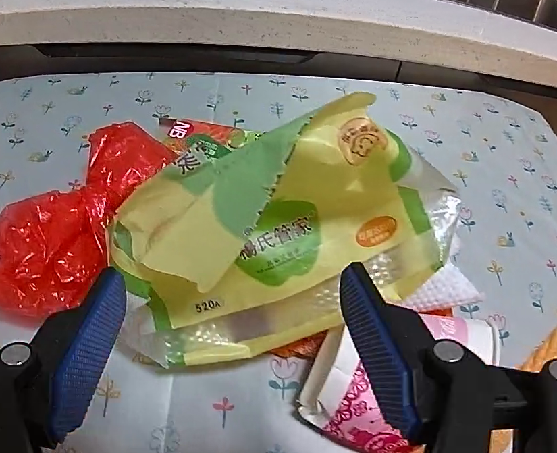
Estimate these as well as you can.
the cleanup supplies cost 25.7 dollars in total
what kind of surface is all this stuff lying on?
it's lying on a pale blue surface printed with little flowers and plants.

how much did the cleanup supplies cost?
25.7 dollars

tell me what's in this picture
a gripper reaches toward a pile of litter, with a yellow-green plastic wrapper, some crumpled plastic and a patterned paper cup on a printed cover.

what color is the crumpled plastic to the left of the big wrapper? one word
red

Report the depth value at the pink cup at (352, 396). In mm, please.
187

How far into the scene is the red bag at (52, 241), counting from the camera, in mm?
203

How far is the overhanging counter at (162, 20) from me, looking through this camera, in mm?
349

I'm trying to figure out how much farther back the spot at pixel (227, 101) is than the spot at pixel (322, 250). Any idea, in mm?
173

